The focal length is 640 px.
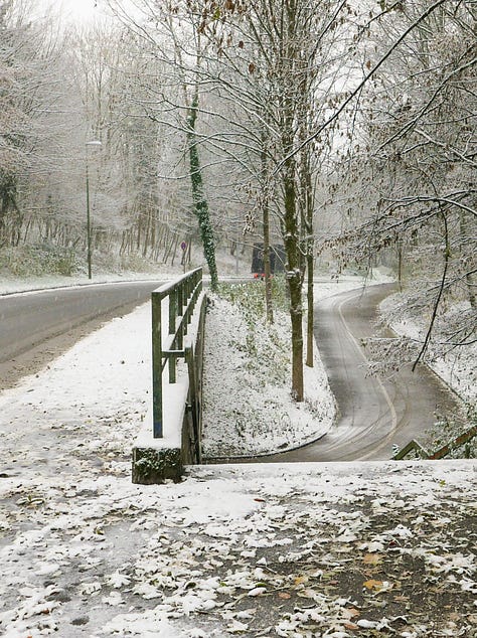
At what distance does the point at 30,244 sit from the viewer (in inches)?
1610

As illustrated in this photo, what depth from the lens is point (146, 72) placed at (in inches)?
665

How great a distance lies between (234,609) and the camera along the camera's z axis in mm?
3295

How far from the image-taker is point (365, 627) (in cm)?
312

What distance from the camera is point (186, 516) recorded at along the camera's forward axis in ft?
14.4

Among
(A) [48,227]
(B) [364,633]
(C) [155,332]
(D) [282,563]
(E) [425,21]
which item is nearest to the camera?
(B) [364,633]

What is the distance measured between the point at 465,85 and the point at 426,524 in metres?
6.18

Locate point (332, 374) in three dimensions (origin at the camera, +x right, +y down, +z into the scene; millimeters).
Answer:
(3615, 2146, 24688)

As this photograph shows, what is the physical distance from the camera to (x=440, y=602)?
11.0ft

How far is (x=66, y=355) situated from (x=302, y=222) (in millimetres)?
12775

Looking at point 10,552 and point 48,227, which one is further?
point 48,227

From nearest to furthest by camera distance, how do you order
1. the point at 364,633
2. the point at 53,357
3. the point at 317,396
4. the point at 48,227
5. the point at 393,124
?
the point at 364,633 < the point at 393,124 < the point at 53,357 < the point at 317,396 < the point at 48,227

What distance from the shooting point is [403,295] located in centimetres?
1372

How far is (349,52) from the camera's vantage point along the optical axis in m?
6.07

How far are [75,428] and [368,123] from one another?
17.0 ft

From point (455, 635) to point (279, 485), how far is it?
2157mm

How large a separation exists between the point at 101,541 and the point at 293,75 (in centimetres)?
654

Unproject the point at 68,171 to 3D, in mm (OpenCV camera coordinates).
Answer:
(-10293, -8949, 39000)

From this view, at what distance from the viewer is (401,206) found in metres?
8.45

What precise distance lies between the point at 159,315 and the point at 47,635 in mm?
2601

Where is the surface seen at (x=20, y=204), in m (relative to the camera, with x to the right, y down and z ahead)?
(-13.19, -6.92, 38.91)

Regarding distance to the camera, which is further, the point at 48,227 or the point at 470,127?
the point at 48,227

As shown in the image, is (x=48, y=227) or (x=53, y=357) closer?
(x=53, y=357)
